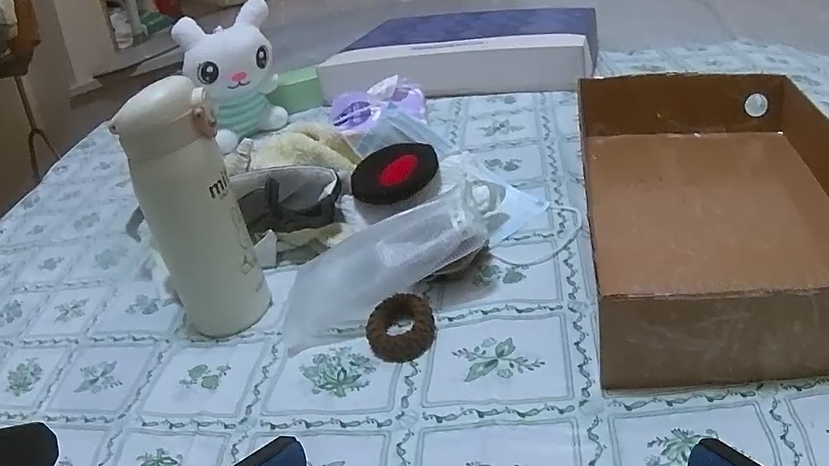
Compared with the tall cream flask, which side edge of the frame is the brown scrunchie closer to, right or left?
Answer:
right
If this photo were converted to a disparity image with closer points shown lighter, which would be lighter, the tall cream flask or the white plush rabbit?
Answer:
the tall cream flask
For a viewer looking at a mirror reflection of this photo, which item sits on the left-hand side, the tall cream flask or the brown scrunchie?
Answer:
the brown scrunchie
